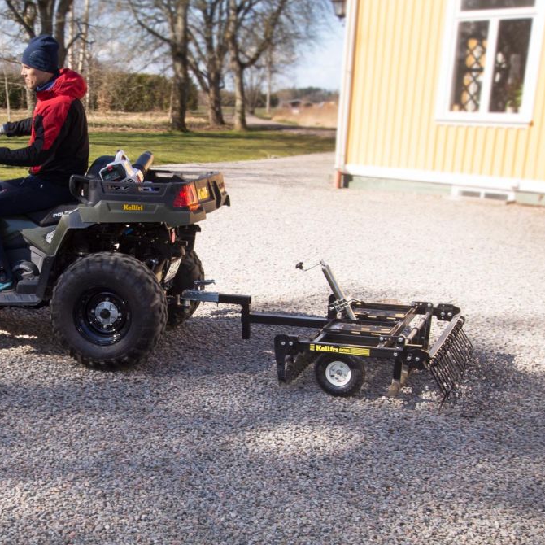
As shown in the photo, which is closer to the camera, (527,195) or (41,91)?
(41,91)

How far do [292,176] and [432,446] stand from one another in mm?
11959

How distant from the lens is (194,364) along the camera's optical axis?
435cm

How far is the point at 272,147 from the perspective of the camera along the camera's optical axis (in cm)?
2344

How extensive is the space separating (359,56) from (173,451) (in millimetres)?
10780

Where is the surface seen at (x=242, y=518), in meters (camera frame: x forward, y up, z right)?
(2.70, -0.97, -0.12)

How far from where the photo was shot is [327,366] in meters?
3.92

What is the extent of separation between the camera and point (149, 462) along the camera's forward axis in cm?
310

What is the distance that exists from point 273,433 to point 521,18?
10.0 metres

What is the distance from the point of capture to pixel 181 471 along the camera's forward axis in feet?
9.96

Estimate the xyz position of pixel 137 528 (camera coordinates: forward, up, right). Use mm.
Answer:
(2613, -972, -514)

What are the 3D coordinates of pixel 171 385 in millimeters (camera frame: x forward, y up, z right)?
(4003, -660, -589)

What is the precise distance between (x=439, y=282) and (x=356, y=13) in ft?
25.1

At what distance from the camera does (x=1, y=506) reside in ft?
8.97

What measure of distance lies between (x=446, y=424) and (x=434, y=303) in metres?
2.31

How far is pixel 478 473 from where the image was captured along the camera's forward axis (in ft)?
10.3

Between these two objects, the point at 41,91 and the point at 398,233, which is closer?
the point at 41,91

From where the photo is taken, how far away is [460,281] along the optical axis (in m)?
6.67

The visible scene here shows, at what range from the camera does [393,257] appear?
299 inches

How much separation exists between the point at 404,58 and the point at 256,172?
4636 mm

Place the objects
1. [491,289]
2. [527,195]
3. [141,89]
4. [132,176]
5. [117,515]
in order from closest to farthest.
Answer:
1. [117,515]
2. [132,176]
3. [491,289]
4. [527,195]
5. [141,89]

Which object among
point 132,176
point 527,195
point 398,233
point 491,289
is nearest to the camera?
point 132,176

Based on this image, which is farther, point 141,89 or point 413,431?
point 141,89
